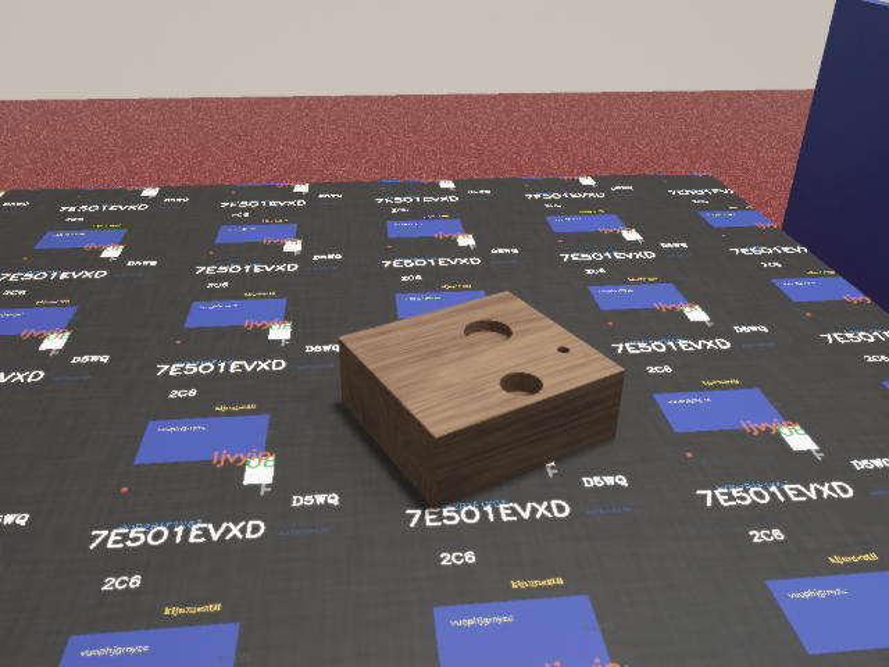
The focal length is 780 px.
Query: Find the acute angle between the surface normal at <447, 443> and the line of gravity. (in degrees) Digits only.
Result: 90
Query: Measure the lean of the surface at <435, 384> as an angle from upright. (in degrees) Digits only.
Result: 90
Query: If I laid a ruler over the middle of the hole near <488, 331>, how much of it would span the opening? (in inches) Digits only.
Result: 1.3
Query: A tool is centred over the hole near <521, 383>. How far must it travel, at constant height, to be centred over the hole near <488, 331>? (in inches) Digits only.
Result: 2.7
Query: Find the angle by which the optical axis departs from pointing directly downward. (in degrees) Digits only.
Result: 60
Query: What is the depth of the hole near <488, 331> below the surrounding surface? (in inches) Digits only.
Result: 0.4
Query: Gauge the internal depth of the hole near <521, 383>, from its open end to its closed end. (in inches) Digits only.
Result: 0.6
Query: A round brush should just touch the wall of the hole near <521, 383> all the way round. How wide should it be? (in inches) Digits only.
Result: 1.1
